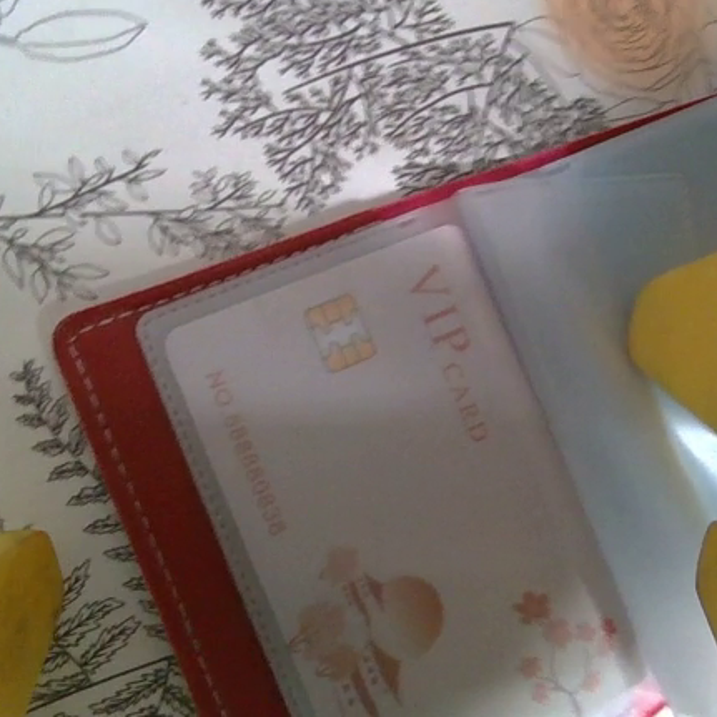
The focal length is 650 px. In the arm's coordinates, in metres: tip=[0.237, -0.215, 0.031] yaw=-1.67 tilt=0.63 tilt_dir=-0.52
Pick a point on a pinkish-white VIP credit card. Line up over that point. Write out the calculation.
Pinkish-white VIP credit card: pixel (346, 469)
Where the gripper would land: (360, 540)
Error right in the picture ≈ -0.002 m
Error up in the picture ≈ 0.012 m
Picture right, in the arm's axes = (cos(yaw), sin(yaw)) = (cos(-1.67), sin(-1.67)) = (-0.099, -0.995)
Picture up, in the arm's axes = (-sin(yaw), cos(yaw)) = (0.995, -0.099)
Move = error right × picture right + error up × picture up = -0.002 × (-0.099, -0.995) + 0.012 × (0.995, -0.099) = (0.012, 0.001) m
Goal = tip + move = (0.237, -0.215) + (0.012, 0.001) = (0.249, -0.214) m
Length of the move = √(0.012² + 0.001²) = 0.012 m
Lined up before the move (within 0.02 m)? 0.012 < 0.02, so yes
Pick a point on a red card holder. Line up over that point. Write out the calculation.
Red card holder: pixel (113, 420)
Where the gripper would land: (360, 540)
Error right in the picture ≈ -0.038 m
Error up in the picture ≈ 0.020 m
Picture right, in the arm's axes = (cos(yaw), sin(yaw)) = (cos(-1.67), sin(-1.67)) = (-0.099, -0.995)
Picture up, in the arm's axes = (-sin(yaw), cos(yaw)) = (0.995, -0.099)
Move = error right × picture right + error up × picture up = -0.038 × (-0.099, -0.995) + 0.020 × (0.995, -0.099) = (0.024, 0.036) m
Goal = tip + move = (0.237, -0.215) + (0.024, 0.036) = (0.261, -0.179) m
Length of the move = √(0.024² + 0.036²) = 0.043 m
Lined up before the move (within 0.02 m)? 0.043 ≥ 0.02, so no
